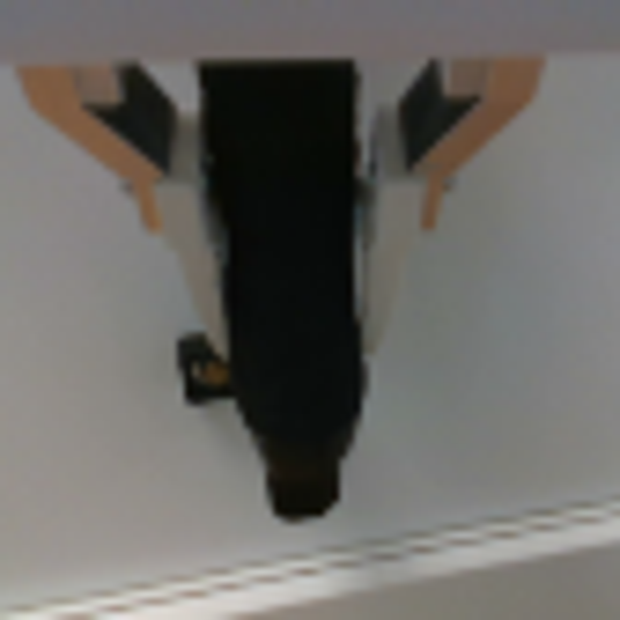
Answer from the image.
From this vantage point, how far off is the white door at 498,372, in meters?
0.275 m.
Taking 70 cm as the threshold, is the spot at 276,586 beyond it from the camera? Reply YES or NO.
NO.
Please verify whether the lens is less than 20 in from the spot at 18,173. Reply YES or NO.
YES.
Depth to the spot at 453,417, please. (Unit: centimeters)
28.0 cm.
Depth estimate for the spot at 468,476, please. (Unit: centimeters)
29.6 cm.
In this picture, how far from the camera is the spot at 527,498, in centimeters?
30.8 cm.
